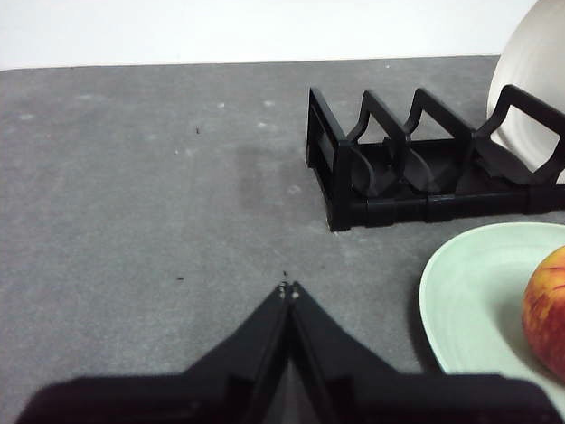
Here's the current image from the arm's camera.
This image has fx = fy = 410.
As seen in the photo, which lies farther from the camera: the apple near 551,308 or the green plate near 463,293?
the green plate
